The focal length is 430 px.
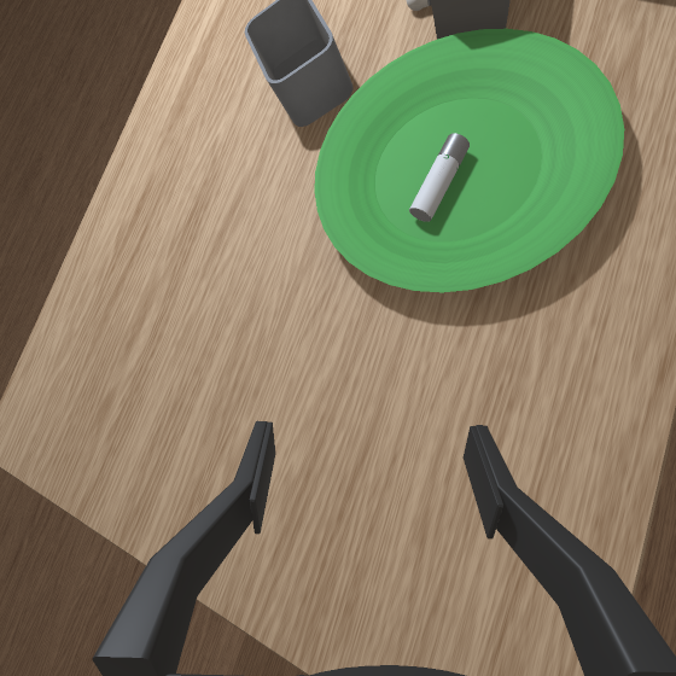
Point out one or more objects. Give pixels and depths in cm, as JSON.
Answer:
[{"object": "bin", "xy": [290, 47], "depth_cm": 41.9}, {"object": "plate", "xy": [503, 176], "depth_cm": 31.4}, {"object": "battery", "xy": [440, 178], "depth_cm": 31.3}]

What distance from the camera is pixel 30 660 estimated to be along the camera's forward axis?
1.342 metres

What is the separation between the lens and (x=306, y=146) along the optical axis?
0.394 m

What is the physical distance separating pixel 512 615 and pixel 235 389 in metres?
0.245

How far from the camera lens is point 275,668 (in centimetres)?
107.9

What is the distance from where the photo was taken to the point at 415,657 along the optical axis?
261 mm

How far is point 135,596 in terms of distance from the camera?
0.329 ft

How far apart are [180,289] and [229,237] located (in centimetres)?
6.8

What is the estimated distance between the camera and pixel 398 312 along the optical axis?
32.1 centimetres

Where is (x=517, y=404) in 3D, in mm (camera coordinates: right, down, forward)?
(116, 43, 276)

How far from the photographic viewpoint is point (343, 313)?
33.7cm

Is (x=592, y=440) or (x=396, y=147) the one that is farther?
(x=396, y=147)

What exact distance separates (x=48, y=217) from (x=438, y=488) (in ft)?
7.225

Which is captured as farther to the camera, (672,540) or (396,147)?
(672,540)

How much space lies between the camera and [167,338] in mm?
394

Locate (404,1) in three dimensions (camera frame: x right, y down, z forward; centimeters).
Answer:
(6.2, -31.2, 39.6)

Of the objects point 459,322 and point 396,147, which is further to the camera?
point 396,147

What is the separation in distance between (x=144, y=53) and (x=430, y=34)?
83.74 inches
